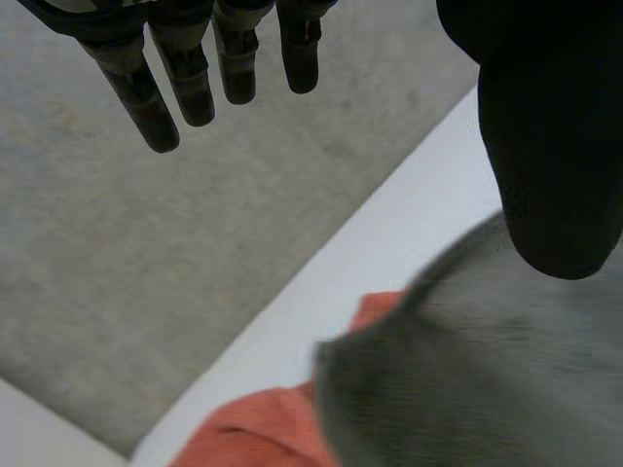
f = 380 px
In the real scene, the surface at (77,244) and the surface at (54,153) are separated by 131 mm, point to point.
The direct distance between the surface at (47,165) and the surface at (219,419) works out to 443 mm.
Measured from the camera, the closer of the surface at (219,419) and the surface at (348,298) is the surface at (219,419).
Straight-line distance, the surface at (32,340) to the surface at (0,128): 295 mm.
The picture puts the surface at (0,128) at a depth of 506 mm.
The surface at (54,153) is at a depth of 528 mm.
Seen from the camera, the surface at (32,340) lies at a depth of 541 mm.
